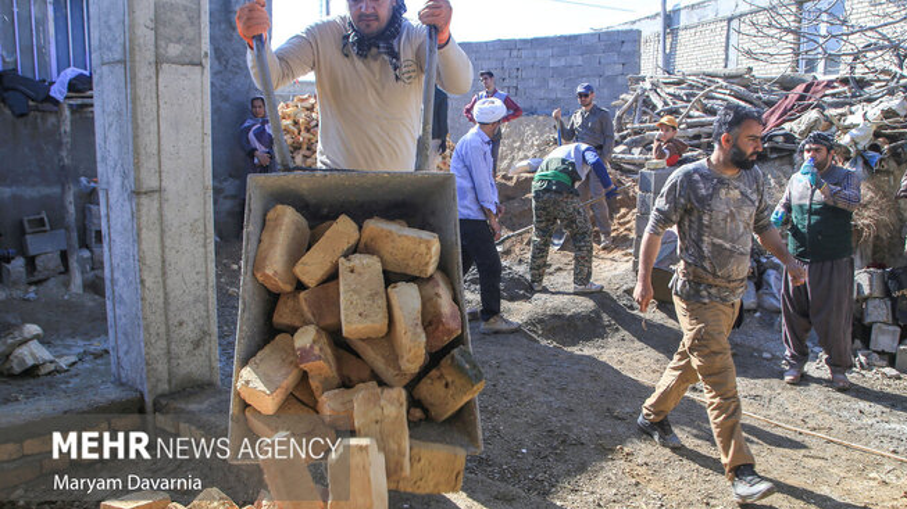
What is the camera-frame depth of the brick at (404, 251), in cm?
255.1
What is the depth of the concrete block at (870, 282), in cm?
694.9
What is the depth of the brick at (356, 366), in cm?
251.4
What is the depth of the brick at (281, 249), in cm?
246.3
